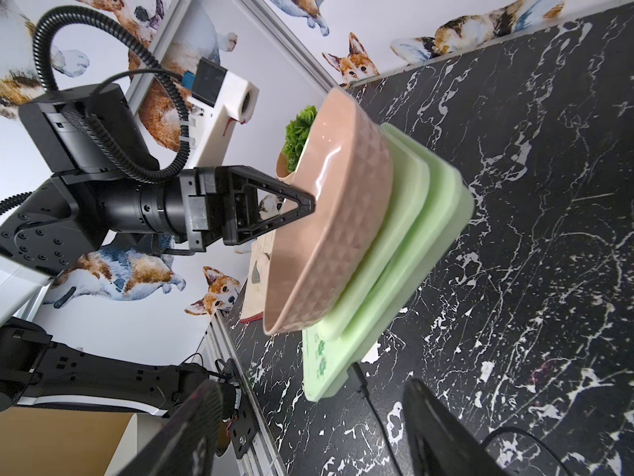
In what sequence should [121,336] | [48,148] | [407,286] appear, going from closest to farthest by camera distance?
[407,286] → [48,148] → [121,336]

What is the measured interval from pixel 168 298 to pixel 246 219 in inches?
25.76

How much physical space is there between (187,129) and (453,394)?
0.360m

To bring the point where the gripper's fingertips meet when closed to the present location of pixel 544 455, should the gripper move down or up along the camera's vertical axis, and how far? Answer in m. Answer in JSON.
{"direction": "down", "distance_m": 0.118}

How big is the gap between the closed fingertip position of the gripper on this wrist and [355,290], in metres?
0.061

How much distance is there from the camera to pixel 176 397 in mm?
438

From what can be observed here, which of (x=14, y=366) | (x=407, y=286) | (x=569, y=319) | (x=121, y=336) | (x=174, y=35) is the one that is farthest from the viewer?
(x=121, y=336)

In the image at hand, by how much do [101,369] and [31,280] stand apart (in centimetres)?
20.7

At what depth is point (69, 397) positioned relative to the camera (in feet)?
1.140

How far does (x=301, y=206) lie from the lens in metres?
0.233

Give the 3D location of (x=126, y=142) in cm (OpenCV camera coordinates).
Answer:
(-15.3, -7.1, 21.1)

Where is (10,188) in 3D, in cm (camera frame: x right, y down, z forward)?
(-62.9, -9.5, 53.4)

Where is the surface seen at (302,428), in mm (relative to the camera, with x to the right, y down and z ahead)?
(-23, 281, 417)

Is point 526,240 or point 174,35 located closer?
point 526,240

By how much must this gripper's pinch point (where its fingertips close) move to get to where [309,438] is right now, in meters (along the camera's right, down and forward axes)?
(-0.011, 0.232, 0.305)

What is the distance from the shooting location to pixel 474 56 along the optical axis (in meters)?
0.450

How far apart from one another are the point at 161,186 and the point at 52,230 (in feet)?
0.295

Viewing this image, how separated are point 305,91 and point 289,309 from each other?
2.584ft

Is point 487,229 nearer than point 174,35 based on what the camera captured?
Yes

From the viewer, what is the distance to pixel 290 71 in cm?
76.0

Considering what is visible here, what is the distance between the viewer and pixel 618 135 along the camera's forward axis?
27.0 centimetres

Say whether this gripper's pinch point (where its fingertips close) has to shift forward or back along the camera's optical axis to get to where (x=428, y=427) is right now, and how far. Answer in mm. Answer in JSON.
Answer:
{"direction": "back", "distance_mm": 19}

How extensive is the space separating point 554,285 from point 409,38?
0.499 meters

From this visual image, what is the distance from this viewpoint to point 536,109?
13.37 inches

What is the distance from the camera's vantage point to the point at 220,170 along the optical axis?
205 mm

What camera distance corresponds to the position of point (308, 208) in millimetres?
233

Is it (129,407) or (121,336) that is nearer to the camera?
(129,407)
